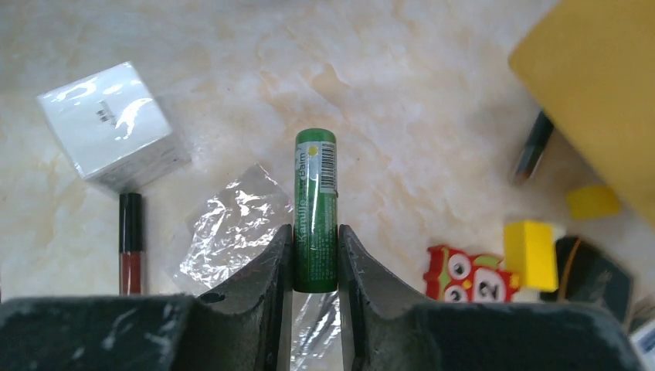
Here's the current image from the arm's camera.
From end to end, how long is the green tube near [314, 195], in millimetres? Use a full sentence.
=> The estimate for the length of the green tube near [314, 195] is 67 mm.
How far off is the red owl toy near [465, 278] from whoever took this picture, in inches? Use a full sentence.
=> The red owl toy near [465, 278] is at a depth of 9.4 in.
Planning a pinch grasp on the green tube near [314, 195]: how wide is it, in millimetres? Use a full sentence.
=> Edge to edge, the green tube near [314, 195] spans 17 mm.
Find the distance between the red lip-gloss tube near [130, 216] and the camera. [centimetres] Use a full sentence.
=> The camera is separated from the red lip-gloss tube near [130, 216] by 21.1 cm.
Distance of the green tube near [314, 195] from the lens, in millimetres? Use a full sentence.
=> The distance between the lens and the green tube near [314, 195] is 136 mm.
